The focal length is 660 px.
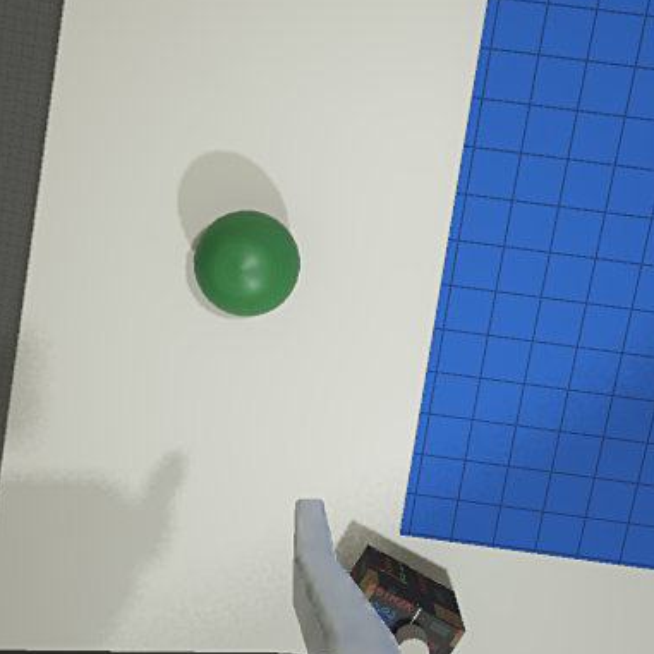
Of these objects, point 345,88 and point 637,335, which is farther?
point 637,335

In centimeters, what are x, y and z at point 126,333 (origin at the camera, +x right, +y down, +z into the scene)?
(-14.0, 0.4, 45.5)

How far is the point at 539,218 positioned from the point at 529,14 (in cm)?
12.7

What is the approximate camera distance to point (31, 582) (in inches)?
19.60

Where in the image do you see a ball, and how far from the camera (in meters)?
(246,263), 0.377 meters

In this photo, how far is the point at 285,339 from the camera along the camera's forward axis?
454mm

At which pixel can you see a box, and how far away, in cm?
(411, 606), 44.4 cm

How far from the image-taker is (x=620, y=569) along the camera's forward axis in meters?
0.49

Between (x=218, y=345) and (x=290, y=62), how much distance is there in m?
0.19

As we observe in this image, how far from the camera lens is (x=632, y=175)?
1.394 ft

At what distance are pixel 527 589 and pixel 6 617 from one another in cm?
39.4

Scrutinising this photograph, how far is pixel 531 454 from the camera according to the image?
0.47 metres

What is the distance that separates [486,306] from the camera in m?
0.44

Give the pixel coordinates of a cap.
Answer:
(412, 644)

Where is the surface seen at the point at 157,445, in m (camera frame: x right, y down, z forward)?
(-0.122, 0.085, 0.472)

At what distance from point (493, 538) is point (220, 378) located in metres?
0.23

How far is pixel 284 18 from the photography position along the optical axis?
1.343 feet

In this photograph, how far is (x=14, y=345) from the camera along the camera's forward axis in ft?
3.65
